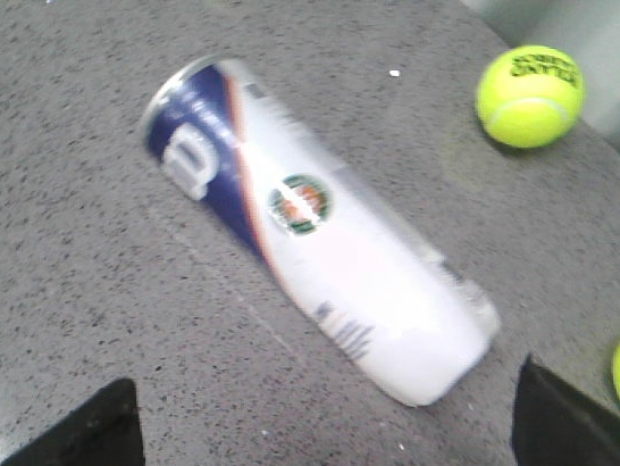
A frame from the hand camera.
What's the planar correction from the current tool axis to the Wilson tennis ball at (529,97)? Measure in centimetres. right by 13.1 centimetres, up by 4.2 centimetres
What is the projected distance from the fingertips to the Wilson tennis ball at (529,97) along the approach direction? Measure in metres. 0.279 metres
